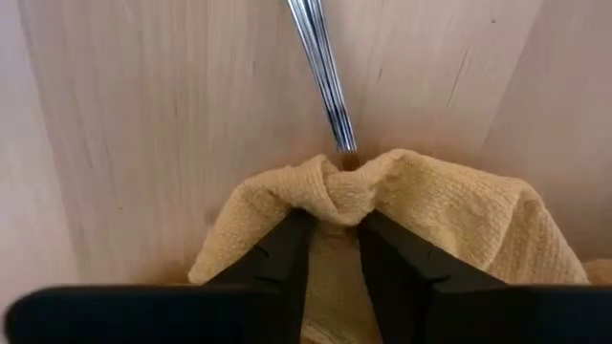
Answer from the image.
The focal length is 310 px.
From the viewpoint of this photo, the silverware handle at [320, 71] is 91 mm away.
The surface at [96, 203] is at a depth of 106 mm.
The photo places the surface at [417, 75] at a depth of 95 mm.
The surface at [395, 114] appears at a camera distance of 100 mm.
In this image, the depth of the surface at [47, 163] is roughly 99 mm.
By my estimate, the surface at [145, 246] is 116 mm from the camera.
